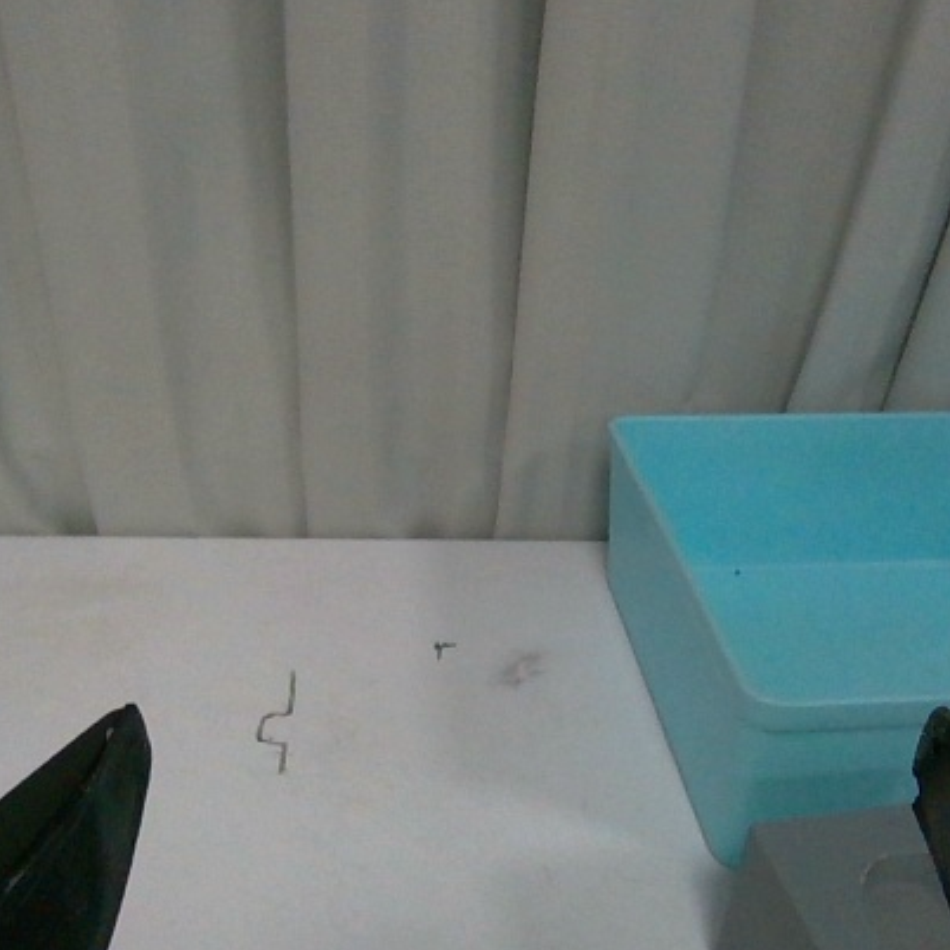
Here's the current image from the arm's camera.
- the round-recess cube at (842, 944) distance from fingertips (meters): 0.231
